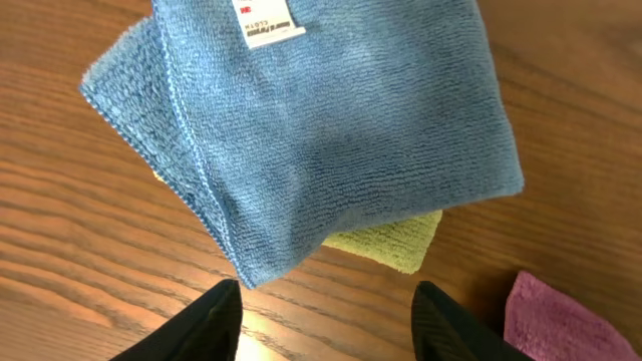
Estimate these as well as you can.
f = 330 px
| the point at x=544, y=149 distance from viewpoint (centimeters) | 20.0 |
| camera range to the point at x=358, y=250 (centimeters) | 16.9 |
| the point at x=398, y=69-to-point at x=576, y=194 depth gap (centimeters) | 6.2 |
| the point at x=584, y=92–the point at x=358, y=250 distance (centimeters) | 17.5 |
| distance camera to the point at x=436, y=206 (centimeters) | 13.7 |
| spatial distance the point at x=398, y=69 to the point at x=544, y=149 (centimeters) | 12.6 |
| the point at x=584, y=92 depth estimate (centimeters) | 20.2 |
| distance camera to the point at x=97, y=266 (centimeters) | 19.9 |
